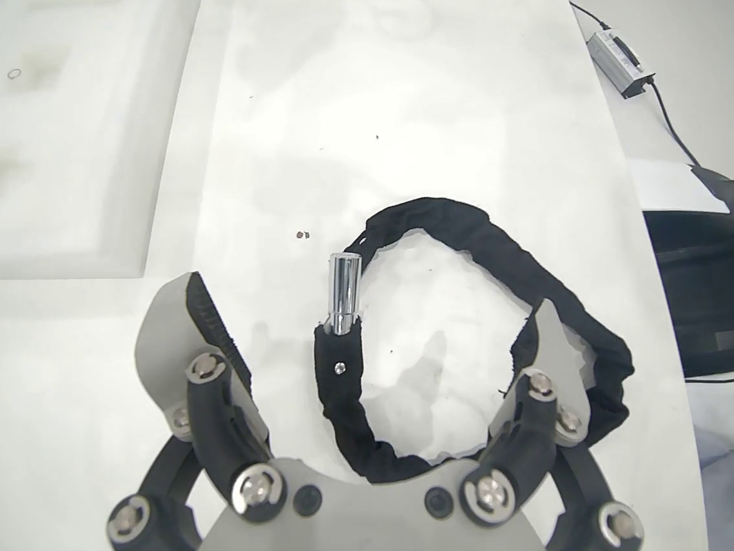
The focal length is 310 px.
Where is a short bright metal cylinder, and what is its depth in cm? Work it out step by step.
Location: (343, 290)
Edge pixels: (343, 334), (346, 252)
Size in pixels = √((346 − 343)² + (334 − 252)²) = 82 px
Physical size ≈ 4.9 cm
Distance = focal length × physical size / size in pixels = 310 × 4.9 / 82 = 18.5 cm
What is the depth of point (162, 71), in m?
0.23
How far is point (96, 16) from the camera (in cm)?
22.4
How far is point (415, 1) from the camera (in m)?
0.30
